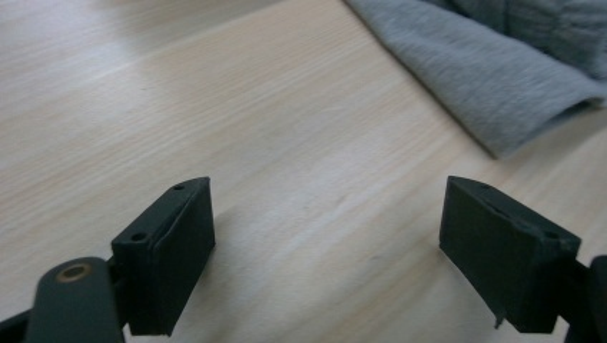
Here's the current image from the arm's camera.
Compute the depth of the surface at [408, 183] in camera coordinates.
122 millimeters.
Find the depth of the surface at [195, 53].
150 millimeters.
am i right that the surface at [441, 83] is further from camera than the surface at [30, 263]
Yes.
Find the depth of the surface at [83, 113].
128 millimeters.
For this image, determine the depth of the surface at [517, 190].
126 millimeters.
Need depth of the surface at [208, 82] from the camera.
141 millimeters.
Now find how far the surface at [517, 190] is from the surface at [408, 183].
47 millimeters.
